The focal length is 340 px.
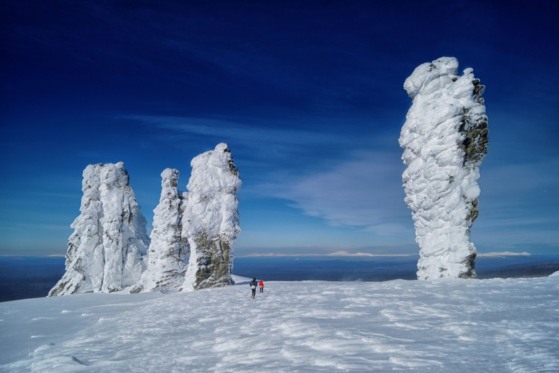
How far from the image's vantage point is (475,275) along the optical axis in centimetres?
2317

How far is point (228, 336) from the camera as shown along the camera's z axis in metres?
11.6

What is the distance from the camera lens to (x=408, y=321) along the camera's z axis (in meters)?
11.3

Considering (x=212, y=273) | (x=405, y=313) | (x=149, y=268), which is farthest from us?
(x=149, y=268)

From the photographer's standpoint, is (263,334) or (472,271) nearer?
(263,334)

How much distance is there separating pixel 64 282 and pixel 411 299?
43.2 metres

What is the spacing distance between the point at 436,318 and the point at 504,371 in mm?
5187

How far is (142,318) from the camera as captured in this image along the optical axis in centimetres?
1680

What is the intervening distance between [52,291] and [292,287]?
34101 millimetres

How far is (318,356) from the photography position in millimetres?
8383

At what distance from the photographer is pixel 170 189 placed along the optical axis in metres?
39.3

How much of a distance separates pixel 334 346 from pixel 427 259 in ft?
58.3

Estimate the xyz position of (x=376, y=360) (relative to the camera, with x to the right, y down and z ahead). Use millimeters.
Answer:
(2213, 3962, 7750)

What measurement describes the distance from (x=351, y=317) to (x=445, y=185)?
14935 mm

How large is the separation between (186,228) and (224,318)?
708 inches

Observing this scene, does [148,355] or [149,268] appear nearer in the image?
[148,355]

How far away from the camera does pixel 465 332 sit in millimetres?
9602

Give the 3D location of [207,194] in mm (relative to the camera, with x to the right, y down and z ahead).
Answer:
(-7045, 756, 33344)

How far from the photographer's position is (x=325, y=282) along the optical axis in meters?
29.1

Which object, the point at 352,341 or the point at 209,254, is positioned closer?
the point at 352,341

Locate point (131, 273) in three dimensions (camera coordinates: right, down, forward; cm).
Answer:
(-1922, 1131, 4388)

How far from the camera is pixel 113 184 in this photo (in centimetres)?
4516

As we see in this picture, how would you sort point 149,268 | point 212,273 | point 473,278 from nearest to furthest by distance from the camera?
1. point 473,278
2. point 212,273
3. point 149,268
